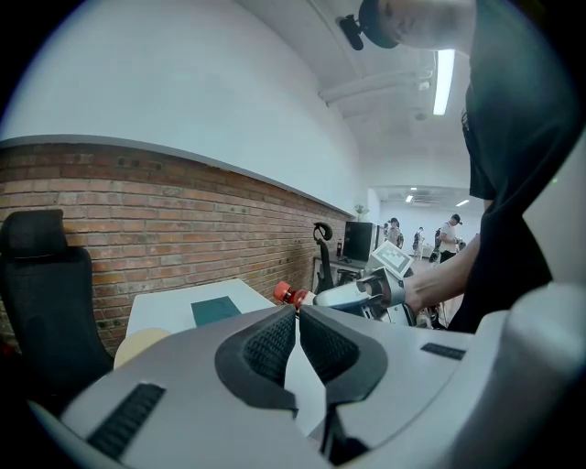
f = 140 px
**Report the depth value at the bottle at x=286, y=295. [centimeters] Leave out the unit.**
22

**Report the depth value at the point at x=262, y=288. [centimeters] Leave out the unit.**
111

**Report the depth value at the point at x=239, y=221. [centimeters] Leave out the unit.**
90

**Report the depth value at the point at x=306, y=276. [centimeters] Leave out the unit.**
166

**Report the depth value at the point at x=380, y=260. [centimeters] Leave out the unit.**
21

